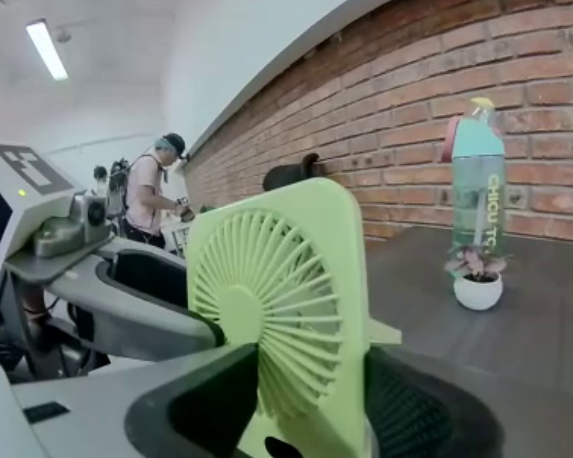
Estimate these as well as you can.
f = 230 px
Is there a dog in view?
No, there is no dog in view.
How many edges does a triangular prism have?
A triangular prism has nine edges.
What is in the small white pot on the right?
It is a small plant with pinkish-purple leaves.
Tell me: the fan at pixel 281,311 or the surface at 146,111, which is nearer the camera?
The fan at pixel 281,311.
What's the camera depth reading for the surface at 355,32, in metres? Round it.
0.62m.
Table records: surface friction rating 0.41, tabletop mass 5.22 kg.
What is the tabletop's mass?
The tabletop's mass is 5.22 kg.
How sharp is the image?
Slightly soft and grainy.
